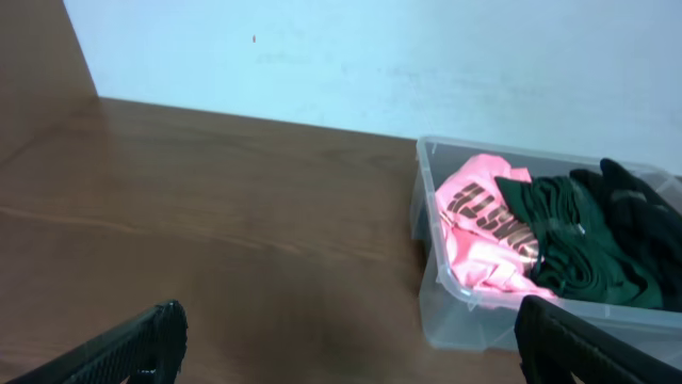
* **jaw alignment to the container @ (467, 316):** Right 12.5cm, then down 19.1cm.
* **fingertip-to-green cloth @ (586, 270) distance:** 34.0cm.
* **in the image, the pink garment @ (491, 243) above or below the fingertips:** Above.
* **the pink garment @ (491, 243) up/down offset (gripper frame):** Down 13.5cm.
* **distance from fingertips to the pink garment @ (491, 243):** 31.0cm.
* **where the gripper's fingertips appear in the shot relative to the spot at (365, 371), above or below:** Above.
